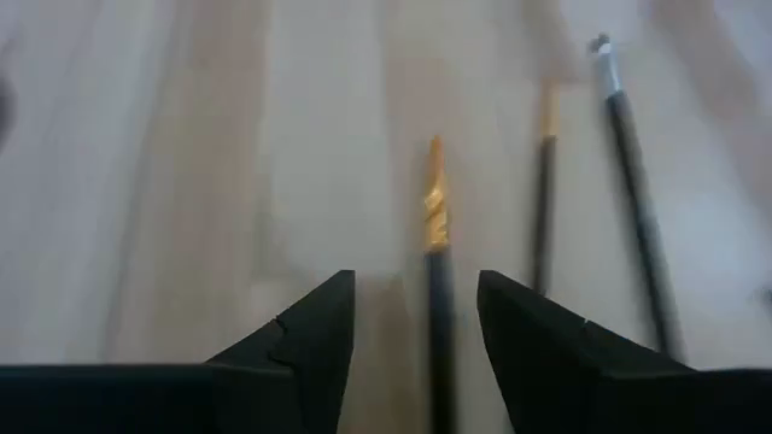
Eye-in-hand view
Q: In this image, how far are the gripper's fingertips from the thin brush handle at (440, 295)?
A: approx. 0.008 meters
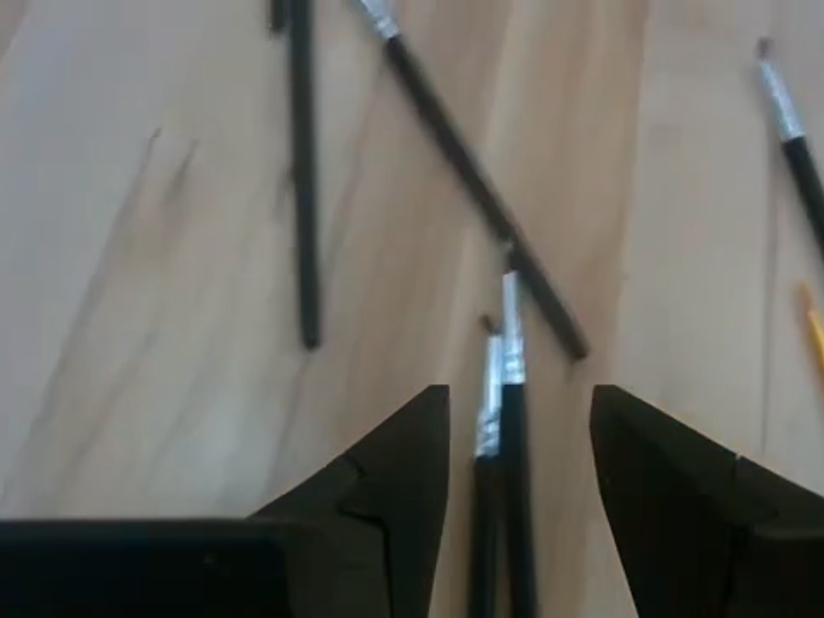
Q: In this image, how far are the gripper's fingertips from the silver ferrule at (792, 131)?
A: approx. 0.135 meters
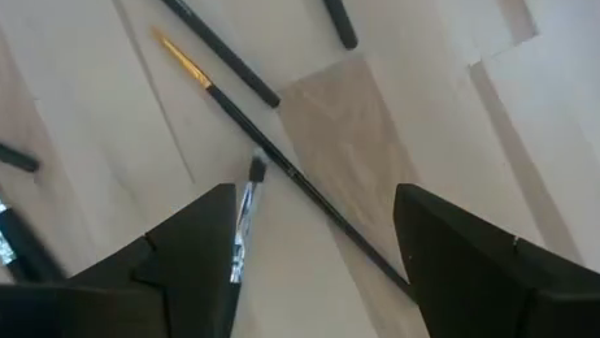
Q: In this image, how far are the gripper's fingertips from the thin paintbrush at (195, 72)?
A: approx. 0.091 meters
